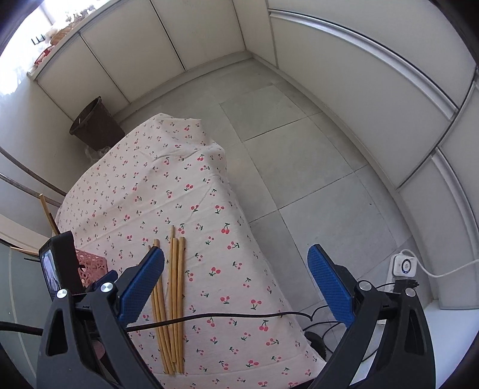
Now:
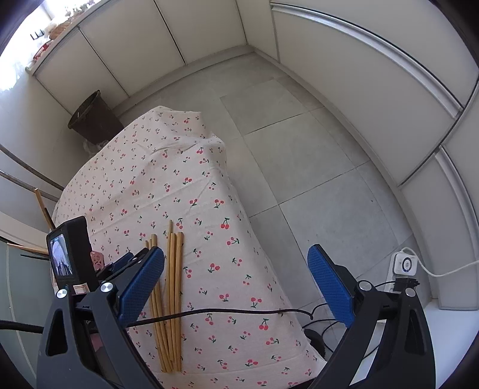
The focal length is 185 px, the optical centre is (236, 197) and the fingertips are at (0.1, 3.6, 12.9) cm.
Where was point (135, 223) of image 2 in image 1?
[138, 228]
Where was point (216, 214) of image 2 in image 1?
[217, 220]
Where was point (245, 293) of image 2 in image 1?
[245, 295]
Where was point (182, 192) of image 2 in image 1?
[184, 198]
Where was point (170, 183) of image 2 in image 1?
[172, 190]
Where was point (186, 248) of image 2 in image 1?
[188, 252]
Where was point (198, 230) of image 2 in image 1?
[199, 235]
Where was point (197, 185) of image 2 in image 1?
[198, 192]
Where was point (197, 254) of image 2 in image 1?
[198, 258]
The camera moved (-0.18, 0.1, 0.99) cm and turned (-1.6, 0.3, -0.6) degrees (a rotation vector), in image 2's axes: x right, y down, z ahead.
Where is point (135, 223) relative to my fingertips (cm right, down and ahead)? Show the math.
Match in image 1: (138, 228)
Lens distortion: too large to triangulate
Depth ≈ 30.4 cm
Right of the camera ≈ -18.6 cm
Down from the camera ≈ 4.7 cm
From the fingertips = (right, down, depth) − fingertips = (-18.6, 4.7, 30.4) − (0.1, 3.6, 12.9) = (-18.7, 1.1, 17.5) cm
Between the fingers? no
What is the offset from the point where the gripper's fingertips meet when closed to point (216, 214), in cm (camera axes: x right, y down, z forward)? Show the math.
Match in image 1: (217, 220)
Lens distortion: small
Corrected for the turn = (217, 220) rotated by (1.6, -0.3, 0.6) degrees = (216, 215)
Shift in y = 215 − 214 = 1 px, too small to triangulate
Depth ≈ 27.5 cm
Right of the camera = (x − centre x) × depth / focal length = (216 − 236) × 27.5 / 185 = -3.0 cm
Down from the camera = (y − centre y) × depth / focal length = (214 − 197) × 27.5 / 185 = 2.5 cm
From the fingertips = (right, down, depth) − fingertips = (-3.0, 2.5, 27.5) − (0.1, 3.6, 12.9) = (-3.1, -1.1, 14.6) cm
Between the fingers? no
